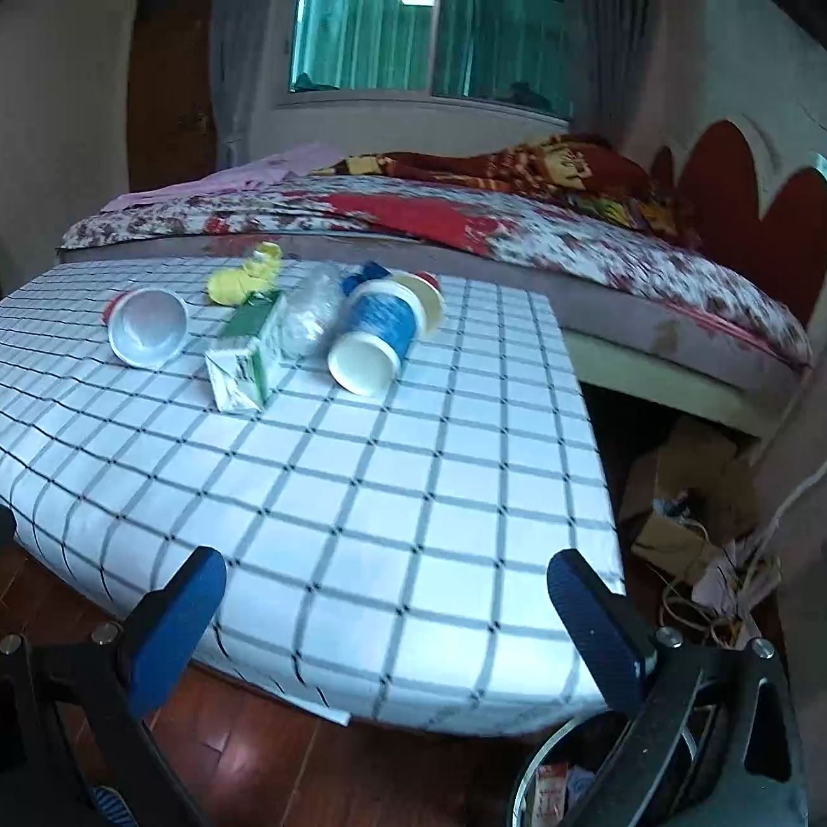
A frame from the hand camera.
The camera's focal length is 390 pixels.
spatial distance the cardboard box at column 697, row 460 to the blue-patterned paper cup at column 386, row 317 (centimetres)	89
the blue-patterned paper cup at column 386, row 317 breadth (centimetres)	5
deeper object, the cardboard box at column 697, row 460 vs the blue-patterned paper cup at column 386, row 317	cardboard box
